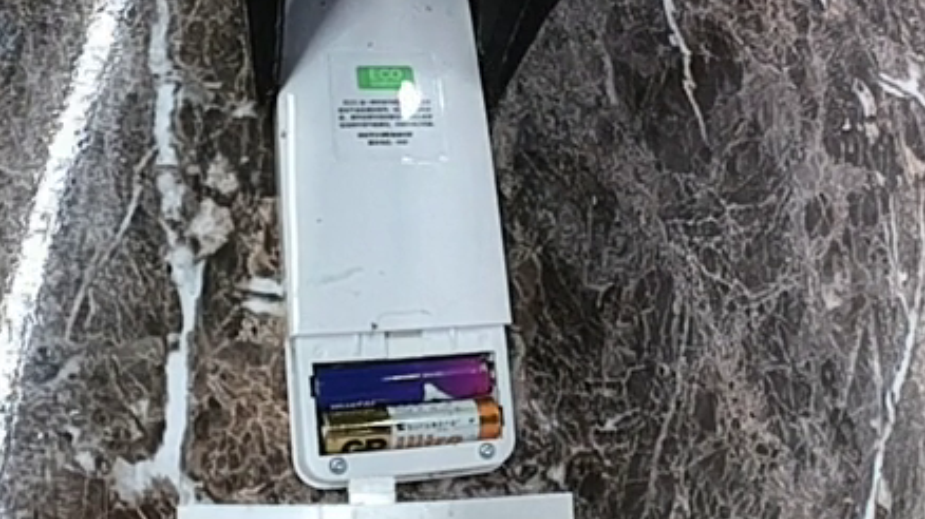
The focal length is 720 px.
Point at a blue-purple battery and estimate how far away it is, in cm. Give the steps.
Position in the image: (457, 378)
Edge pixels: (313, 387), (490, 376)
Span in pixels = sqrt((490 - 313)^2 + (387 - 376)^2) = 177 px
Actual span: about 4.3 cm
Depth = focal length * actual span / span in pixels = 720 * 4.3 / 177 = 17.5 cm
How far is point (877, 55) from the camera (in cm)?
25.3
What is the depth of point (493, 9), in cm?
18.6
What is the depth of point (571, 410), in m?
0.190
